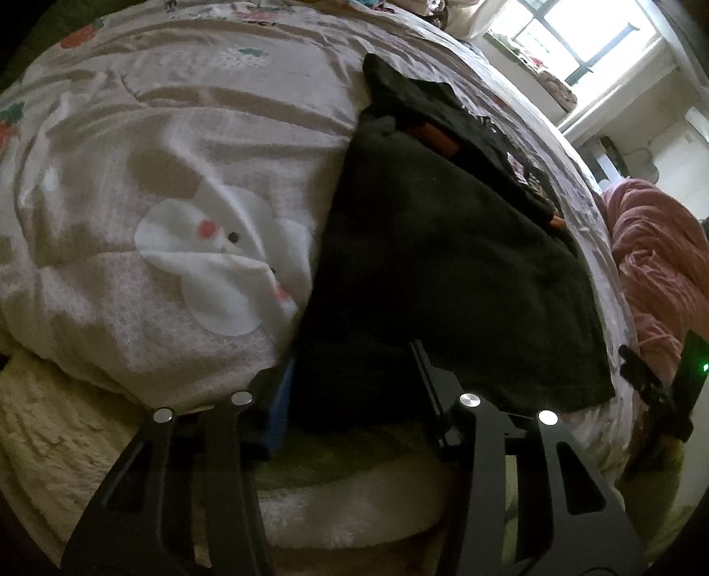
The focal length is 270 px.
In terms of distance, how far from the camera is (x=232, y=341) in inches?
3.92

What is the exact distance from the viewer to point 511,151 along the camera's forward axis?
1.266 feet

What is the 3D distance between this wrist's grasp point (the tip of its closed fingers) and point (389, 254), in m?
0.053

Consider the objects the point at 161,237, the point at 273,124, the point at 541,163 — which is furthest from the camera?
the point at 541,163

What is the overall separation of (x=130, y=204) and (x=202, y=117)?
0.075 metres

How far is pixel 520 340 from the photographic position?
0.167 meters

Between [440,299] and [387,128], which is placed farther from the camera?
[387,128]

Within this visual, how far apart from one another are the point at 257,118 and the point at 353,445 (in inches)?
7.82

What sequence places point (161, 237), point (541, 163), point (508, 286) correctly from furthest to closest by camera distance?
point (541, 163) → point (508, 286) → point (161, 237)

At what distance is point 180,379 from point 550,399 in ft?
0.823

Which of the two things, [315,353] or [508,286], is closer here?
[315,353]

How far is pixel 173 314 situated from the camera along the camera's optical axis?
0.090 meters

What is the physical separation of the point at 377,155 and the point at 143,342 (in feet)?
0.512

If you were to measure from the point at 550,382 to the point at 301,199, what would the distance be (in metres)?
0.233

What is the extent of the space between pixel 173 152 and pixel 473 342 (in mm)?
195

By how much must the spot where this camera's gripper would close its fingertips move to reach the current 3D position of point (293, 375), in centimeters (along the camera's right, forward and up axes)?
(-2.3, -3.1, -0.1)

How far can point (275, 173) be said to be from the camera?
0.448 ft

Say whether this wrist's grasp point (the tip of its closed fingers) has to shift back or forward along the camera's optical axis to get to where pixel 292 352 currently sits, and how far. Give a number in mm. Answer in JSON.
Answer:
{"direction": "back", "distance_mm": 23}

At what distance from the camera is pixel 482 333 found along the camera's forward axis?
0.152m

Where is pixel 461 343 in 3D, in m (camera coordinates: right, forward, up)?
(0.061, 0.143, -0.034)

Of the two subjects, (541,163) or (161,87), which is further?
(541,163)

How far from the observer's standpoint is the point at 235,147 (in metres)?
0.130

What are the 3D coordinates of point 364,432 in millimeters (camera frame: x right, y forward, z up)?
(5, 113, -69)

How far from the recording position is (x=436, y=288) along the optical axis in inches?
5.81

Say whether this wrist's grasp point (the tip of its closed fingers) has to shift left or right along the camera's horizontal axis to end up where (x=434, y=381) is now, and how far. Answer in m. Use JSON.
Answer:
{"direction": "right", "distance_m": 0.028}

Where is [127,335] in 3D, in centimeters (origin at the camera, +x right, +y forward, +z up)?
(-8.8, 7.7, -2.0)

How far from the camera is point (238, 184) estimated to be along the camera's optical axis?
12.3 cm
